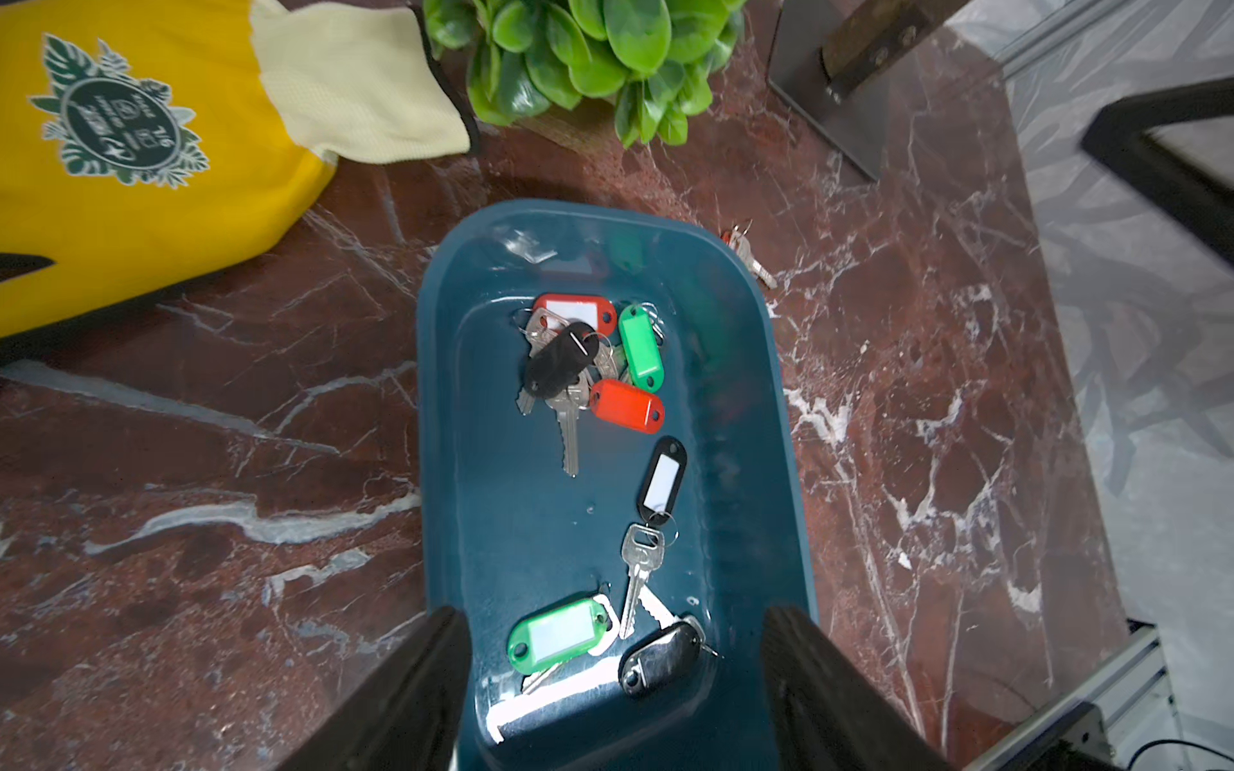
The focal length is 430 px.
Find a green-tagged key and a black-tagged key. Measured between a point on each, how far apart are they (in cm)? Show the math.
Green-tagged key: at (640, 346), depth ≈ 25.0 cm
Black-tagged key: at (554, 367), depth ≈ 22.6 cm
Gap across the image ≈ 4.8 cm
Depth gap = 25.0 − 22.6 = 2.4 cm
Total distance = √(gap across the image² + depth gap²) = √(4.8² + 2.4²) = 5.4 cm
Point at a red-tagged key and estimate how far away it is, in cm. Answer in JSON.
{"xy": [623, 405], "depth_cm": 24.0}
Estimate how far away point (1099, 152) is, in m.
0.173
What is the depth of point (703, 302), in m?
0.236
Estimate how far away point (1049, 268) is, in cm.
61.1
